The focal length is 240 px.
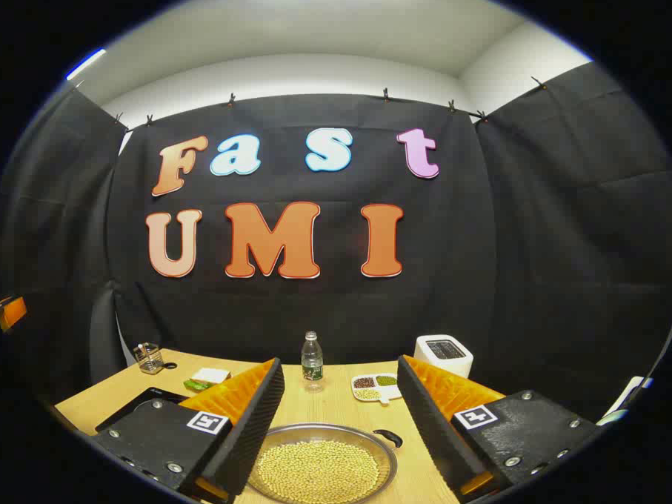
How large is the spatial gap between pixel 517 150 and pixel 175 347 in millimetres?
1826

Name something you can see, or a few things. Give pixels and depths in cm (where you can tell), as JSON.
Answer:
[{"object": "counter", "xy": [334, 404], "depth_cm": 49.5}, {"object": "pot", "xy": [323, 467]}, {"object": "water bottle", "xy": [312, 362]}]

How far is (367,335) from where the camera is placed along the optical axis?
0.828m

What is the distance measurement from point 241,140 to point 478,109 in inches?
57.39

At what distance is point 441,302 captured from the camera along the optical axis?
85.3 centimetres

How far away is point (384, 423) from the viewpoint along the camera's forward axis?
0.394 meters

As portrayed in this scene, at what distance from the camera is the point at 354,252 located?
0.851m

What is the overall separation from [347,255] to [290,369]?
49.4cm

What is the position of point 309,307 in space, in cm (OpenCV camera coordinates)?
(-9.5, 22.2, 82.0)

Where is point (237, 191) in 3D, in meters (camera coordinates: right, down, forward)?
(-0.372, -0.261, 0.821)

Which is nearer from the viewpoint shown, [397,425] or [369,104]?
[397,425]

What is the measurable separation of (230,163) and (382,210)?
645mm

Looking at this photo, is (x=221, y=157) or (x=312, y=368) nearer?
(x=312, y=368)

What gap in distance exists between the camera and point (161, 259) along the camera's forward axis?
77.4 centimetres

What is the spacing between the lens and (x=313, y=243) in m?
0.834

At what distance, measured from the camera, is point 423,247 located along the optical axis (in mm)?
872

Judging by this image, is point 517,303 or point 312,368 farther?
point 517,303

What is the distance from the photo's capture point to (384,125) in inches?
36.26
